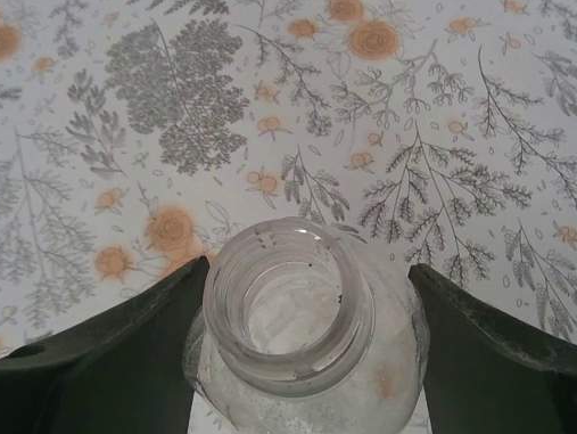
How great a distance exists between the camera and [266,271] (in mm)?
125

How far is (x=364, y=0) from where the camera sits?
0.353m

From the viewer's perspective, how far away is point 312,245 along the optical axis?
121 mm

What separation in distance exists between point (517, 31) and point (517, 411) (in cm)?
33.4

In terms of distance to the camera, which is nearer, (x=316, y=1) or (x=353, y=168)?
(x=353, y=168)

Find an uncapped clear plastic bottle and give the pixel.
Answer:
(301, 365)

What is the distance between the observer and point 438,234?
0.261 meters

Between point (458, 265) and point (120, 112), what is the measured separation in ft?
0.839

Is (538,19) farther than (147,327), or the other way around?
(538,19)

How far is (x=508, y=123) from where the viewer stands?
0.945 feet

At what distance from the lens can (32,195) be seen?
30.8 centimetres

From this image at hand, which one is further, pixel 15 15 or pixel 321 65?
pixel 15 15

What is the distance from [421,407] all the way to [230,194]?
16.7 cm

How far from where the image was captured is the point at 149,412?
9.4 centimetres

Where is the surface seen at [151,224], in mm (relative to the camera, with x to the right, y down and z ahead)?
(-86, 5, 287)

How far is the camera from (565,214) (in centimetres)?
25.6

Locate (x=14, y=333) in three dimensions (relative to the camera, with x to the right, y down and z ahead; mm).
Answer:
(-159, 67, 267)

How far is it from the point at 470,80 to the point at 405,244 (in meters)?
0.135
